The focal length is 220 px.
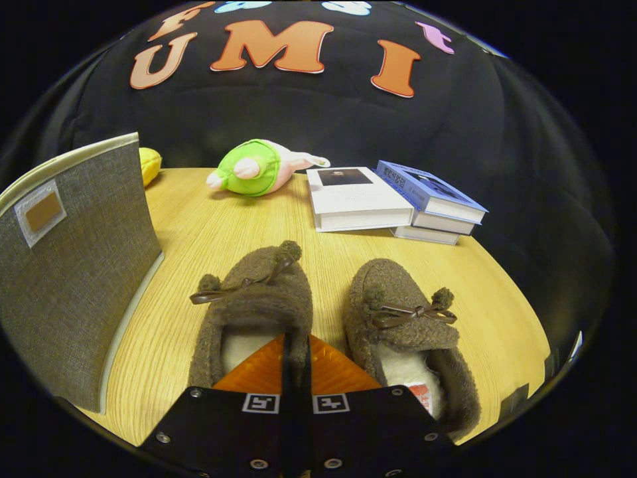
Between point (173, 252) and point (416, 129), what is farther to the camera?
point (416, 129)

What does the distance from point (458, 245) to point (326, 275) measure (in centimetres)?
33.8

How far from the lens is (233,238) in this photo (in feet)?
0.949

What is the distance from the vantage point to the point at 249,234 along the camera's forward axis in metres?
0.303

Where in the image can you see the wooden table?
(198, 225)

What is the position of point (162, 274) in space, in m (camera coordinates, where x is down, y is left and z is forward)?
(0.045, 0.177, 0.200)

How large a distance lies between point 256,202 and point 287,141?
1.079ft

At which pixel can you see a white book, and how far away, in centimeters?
(362, 198), 35.9 centimeters

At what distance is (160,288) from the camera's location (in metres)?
0.183

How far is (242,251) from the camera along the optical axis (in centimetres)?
26.6

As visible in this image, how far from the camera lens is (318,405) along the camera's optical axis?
2.25 inches

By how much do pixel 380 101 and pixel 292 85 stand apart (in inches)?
10.89

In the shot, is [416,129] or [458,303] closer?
[458,303]

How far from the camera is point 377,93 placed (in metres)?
0.519

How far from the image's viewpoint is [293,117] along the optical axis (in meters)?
0.554

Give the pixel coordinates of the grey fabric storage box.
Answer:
(73, 265)

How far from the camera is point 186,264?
0.224 metres

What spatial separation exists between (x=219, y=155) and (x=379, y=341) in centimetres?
70.2

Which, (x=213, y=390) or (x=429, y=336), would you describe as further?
(x=429, y=336)

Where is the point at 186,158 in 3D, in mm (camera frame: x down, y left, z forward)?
(-315, 429, 577)
